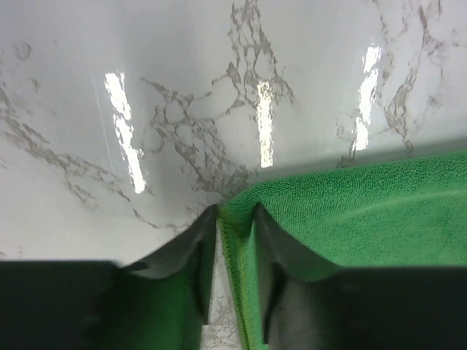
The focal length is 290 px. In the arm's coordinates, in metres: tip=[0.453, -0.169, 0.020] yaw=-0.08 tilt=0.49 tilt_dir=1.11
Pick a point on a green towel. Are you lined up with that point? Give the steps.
Green towel: at (398, 213)
Going straight down, the gripper lands at: (234, 210)
Error right in the picture ≈ 0.101 m
Error up in the picture ≈ -0.014 m
Picture right, in the arm's axes = (cos(yaw), sin(yaw)) = (cos(-0.08), sin(-0.08)) = (0.997, -0.080)
Picture up, in the arm's axes = (-sin(yaw), cos(yaw)) = (0.080, 0.997)
Move = error right × picture right + error up × picture up = 0.101 × (0.997, -0.080) + (-0.014) × (0.080, 0.997) = (0.100, -0.022) m
New position = tip + move = (0.453, -0.169) + (0.100, -0.022) = (0.553, -0.191) m
Distance to move = √(0.100² + (-0.022)²) = 0.102 m
Lined up (within 0.02 m)? 0.102 ≥ 0.02, so no
